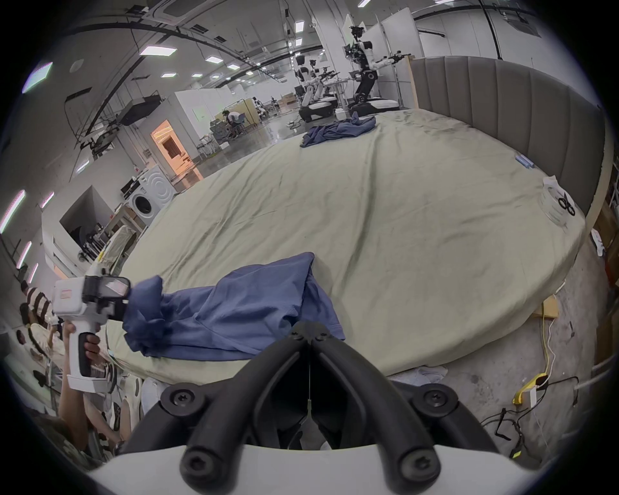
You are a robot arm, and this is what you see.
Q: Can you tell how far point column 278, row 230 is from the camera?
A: 0.379m
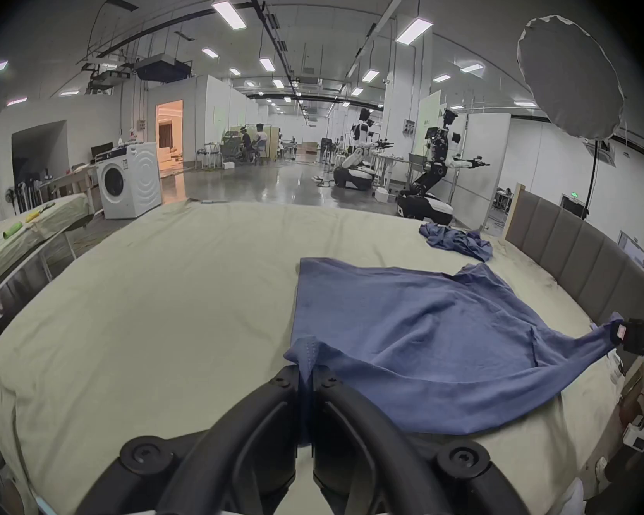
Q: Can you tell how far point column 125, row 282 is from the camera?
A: 0.345m
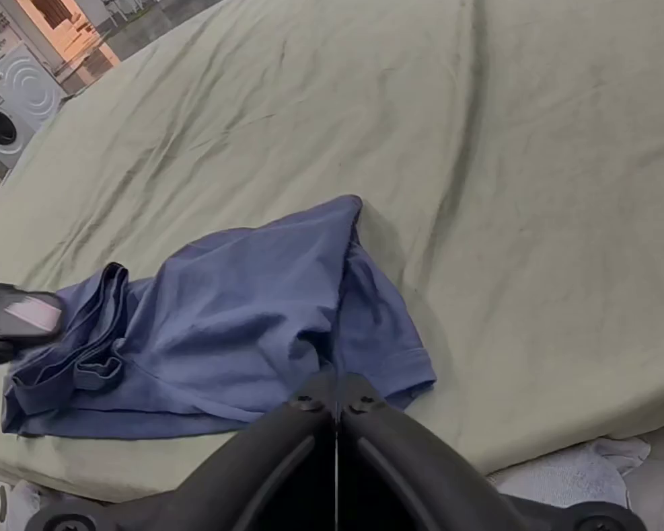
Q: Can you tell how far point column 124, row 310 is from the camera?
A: 0.302m
